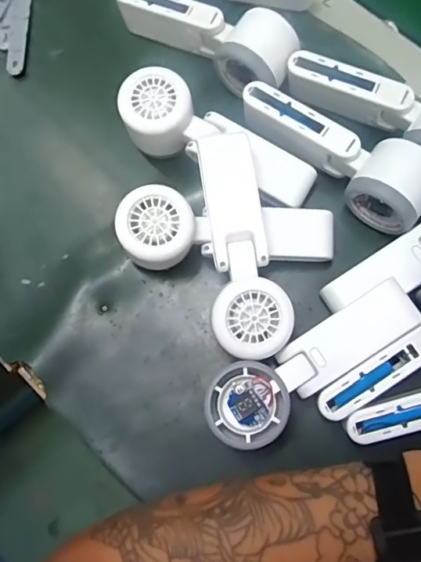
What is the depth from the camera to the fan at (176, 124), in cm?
40.5
